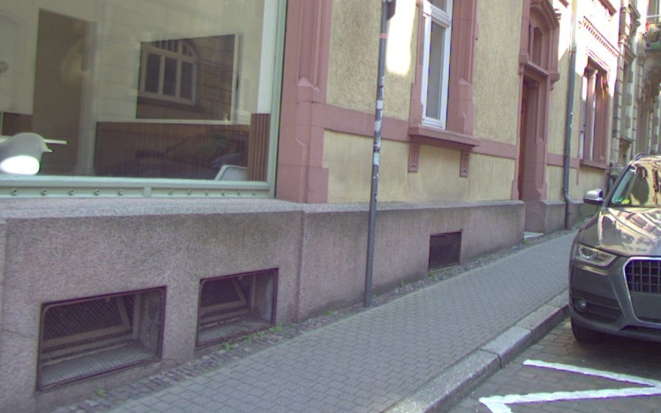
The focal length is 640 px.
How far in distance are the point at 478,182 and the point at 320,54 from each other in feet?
12.8

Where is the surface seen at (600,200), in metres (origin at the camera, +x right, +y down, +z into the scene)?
(2.54, -0.05, 5.98)

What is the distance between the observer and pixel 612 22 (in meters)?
14.8

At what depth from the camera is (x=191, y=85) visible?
766cm

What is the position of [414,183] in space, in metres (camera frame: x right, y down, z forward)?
(0.91, -0.23, 6.87)

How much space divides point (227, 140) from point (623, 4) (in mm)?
11919

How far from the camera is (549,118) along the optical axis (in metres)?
11.0

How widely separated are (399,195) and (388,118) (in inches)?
31.7

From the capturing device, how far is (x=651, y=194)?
21.7 feet

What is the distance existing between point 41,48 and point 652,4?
18.7 meters

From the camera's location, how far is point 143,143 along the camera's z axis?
820 centimetres

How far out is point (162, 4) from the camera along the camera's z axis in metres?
8.04

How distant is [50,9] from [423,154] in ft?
16.9

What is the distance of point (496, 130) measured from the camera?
8.83 meters

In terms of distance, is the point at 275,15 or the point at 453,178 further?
the point at 453,178

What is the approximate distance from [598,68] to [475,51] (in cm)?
781

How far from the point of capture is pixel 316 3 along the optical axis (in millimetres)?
5242

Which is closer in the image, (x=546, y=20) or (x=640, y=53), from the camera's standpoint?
(x=546, y=20)

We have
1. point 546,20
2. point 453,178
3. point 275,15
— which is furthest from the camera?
point 546,20

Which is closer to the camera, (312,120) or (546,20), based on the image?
(312,120)

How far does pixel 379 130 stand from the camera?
614 cm

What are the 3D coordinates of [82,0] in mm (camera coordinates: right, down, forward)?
(-3320, -2661, 8471)

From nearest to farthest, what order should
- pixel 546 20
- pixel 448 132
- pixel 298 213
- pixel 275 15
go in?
pixel 298 213 → pixel 275 15 → pixel 448 132 → pixel 546 20
